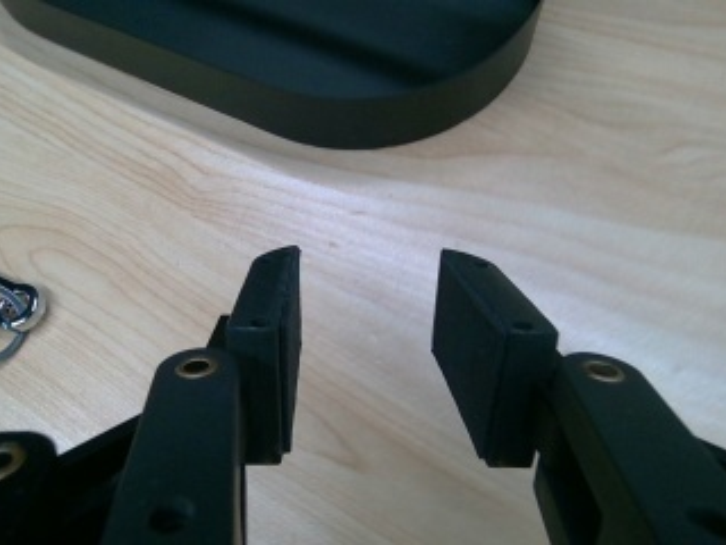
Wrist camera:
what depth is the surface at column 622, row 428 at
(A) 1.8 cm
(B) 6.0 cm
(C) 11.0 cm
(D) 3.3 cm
B

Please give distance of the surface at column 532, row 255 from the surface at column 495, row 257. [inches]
0.5 in

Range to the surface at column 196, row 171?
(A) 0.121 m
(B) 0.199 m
B

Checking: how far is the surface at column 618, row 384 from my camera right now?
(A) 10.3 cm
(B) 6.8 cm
B

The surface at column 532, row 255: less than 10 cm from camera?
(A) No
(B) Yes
A

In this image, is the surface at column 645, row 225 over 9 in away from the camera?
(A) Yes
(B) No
B

